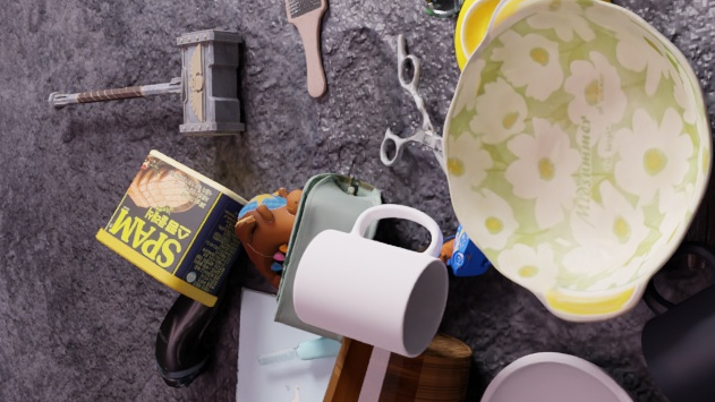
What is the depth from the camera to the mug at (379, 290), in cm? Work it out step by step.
Opposite edges: (293, 282), (449, 283)
Physical span across the line of sight ≈ 11.6 cm
Span in pixels = √((449 − 293)² + (283 − 282)²) = 156 px
Focal length ≈ 1040 px
Depth = focal length × physical span / span in pixels = 1040 × 11.6 / 156 = 77.3 cm
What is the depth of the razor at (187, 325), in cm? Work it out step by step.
Opposite edges: (227, 277), (169, 385)
Physical span across the line of sight ≈ 12.5 cm
Span in pixels = √((227 − 169)² + (385 − 277)²) = 123 px
Depth = focal length × physical span / span in pixels = 1040 × 12.5 / 123 = 105.7 cm
